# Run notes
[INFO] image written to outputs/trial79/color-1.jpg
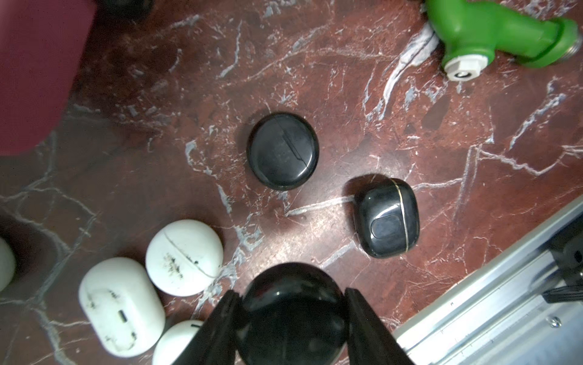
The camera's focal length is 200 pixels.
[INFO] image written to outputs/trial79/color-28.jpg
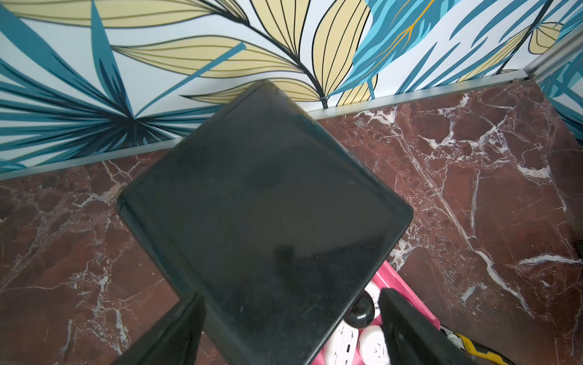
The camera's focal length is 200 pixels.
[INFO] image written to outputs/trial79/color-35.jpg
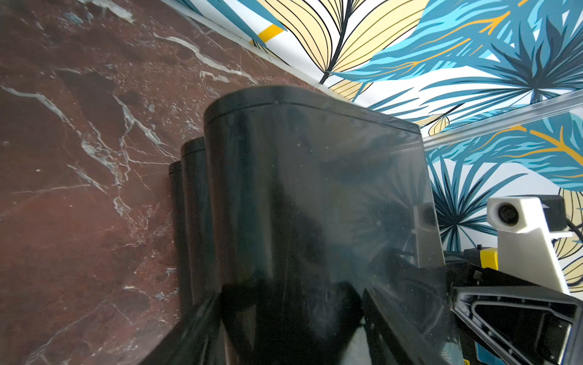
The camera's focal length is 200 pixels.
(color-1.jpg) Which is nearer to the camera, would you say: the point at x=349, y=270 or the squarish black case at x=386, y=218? the squarish black case at x=386, y=218
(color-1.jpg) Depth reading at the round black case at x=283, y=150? roughly 130 millimeters
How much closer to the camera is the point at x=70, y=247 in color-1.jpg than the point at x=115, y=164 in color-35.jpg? 45 millimeters
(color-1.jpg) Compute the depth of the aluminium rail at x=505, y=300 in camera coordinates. roughly 186 millimeters
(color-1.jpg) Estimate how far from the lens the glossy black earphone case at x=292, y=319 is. roughly 74 millimeters
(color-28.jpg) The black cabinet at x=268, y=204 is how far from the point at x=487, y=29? roughly 503 millimeters
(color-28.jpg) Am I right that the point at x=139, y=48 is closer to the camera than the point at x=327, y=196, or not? no
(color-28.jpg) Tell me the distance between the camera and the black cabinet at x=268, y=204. roughly 171 millimeters
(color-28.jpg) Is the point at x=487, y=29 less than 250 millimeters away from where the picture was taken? no
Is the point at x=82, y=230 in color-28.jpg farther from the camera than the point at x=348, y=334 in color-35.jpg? yes
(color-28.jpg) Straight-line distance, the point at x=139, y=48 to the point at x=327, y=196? roughly 287 millimeters
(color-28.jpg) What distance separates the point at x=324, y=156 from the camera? roughly 186 millimeters
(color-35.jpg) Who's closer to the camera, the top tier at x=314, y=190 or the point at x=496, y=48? the top tier at x=314, y=190
